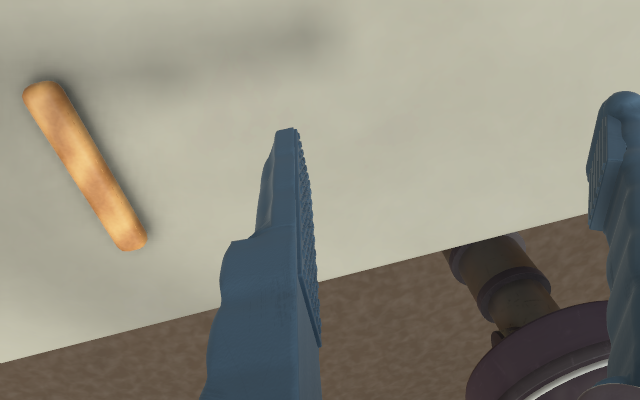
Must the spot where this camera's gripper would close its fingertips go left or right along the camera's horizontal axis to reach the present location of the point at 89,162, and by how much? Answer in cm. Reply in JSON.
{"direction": "left", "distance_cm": 16.3}

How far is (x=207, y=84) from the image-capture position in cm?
32.0

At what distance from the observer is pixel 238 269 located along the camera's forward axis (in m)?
0.123

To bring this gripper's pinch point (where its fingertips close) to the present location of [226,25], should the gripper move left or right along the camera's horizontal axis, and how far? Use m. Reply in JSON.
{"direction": "left", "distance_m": 0.057}

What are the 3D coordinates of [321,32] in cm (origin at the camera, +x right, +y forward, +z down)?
(0.1, 31.0, -11.8)

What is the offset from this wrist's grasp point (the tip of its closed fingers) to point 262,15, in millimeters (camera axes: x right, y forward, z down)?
(-33, 96, -107)

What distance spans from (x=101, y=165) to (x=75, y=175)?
1.9cm

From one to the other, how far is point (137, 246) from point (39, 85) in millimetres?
143

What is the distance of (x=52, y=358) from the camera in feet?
5.236

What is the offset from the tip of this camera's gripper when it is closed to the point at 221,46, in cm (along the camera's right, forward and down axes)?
(-6.2, 10.4, -8.9)

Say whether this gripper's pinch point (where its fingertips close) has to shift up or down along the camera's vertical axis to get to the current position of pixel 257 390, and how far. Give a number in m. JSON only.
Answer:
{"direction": "down", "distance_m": 0.059}

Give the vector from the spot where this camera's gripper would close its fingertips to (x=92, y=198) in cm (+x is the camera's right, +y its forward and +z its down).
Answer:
(-16.9, 13.5, 1.7)

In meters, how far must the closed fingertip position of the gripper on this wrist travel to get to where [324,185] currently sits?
0.178

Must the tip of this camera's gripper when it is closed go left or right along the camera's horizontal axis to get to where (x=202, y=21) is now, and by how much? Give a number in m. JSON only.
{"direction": "left", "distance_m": 0.073}

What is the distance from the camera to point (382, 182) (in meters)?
0.387

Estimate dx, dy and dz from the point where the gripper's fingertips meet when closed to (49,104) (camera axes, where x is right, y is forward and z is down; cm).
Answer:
(-17.5, 9.2, -4.6)

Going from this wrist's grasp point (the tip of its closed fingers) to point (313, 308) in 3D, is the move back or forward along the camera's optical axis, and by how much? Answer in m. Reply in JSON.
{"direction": "back", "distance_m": 0.069}

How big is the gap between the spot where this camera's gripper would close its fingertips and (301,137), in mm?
154

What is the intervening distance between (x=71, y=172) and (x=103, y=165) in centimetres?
2.2

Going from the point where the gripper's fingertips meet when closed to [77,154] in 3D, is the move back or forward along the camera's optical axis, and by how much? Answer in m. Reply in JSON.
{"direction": "forward", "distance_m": 0.114}
